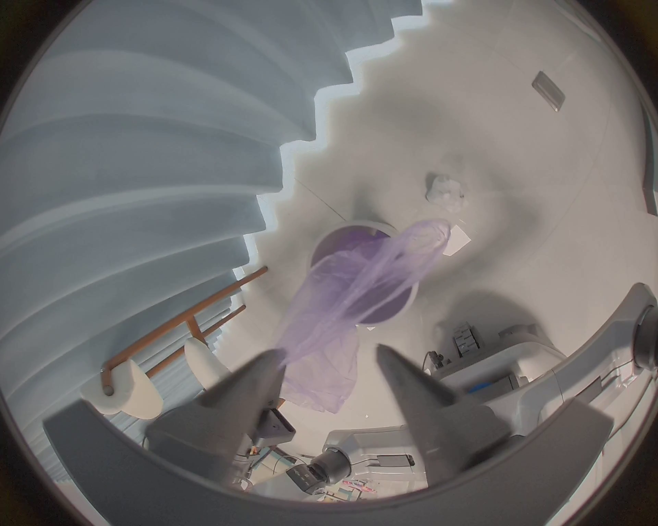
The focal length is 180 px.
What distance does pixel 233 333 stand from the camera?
1.12m

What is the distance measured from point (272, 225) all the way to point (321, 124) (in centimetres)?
40.9

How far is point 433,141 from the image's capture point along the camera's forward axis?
0.38 m

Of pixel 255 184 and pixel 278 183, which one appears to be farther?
pixel 278 183

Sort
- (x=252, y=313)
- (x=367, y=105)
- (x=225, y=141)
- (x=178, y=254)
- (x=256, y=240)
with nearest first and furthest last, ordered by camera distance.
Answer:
(x=225, y=141)
(x=367, y=105)
(x=178, y=254)
(x=256, y=240)
(x=252, y=313)

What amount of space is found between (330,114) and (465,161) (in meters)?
0.42

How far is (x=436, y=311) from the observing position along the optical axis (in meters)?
0.52

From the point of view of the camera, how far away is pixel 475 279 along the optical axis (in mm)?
437

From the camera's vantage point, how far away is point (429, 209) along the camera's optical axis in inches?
17.44

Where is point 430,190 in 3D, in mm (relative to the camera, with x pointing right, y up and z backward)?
(273, 194, -409)

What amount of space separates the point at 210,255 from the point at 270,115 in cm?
51.3

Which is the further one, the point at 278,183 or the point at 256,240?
the point at 256,240

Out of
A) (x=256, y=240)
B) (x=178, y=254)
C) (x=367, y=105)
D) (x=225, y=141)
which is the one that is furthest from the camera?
(x=256, y=240)

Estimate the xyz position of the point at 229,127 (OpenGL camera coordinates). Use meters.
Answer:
(-0.238, 0.332, -0.328)

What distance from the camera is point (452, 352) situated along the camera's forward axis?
0.52m

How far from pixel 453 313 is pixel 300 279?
1.880 feet

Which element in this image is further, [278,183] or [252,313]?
[252,313]

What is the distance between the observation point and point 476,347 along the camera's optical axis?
36.7 cm

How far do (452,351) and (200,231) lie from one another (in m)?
0.91

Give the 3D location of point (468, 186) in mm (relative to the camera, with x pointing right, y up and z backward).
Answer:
(381, 210, -376)

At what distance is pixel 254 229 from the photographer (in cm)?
61.0

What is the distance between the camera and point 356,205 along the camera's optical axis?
52.9 cm

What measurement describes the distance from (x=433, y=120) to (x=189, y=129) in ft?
1.97
